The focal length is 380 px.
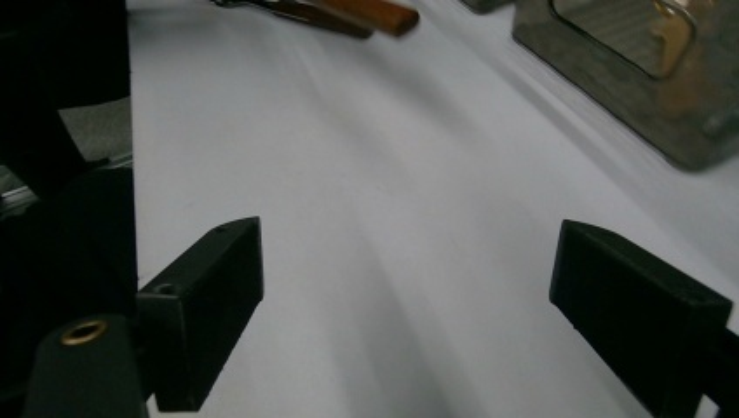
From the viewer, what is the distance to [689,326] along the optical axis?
6.2cm

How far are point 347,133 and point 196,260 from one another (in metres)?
0.167

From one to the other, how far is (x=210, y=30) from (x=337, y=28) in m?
0.119

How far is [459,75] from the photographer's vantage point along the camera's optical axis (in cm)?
24.6

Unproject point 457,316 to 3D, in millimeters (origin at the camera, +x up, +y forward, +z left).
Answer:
(-44, 157, -37)

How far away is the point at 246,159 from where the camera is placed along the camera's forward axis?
0.229 metres

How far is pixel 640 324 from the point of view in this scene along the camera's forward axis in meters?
0.070

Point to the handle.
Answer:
(375, 14)

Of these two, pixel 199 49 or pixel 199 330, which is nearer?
pixel 199 330

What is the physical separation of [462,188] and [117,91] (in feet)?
4.144

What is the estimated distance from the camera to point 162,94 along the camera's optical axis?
0.921 feet

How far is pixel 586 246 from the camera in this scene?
3.33 inches

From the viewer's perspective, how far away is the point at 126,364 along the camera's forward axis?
5.2 cm

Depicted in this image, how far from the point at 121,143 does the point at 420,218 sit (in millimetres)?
1279

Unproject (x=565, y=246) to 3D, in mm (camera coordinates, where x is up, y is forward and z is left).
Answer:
(-9, 91, -48)

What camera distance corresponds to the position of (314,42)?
29.3cm

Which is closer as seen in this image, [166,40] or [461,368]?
[461,368]

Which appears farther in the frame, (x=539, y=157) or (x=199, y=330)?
(x=539, y=157)
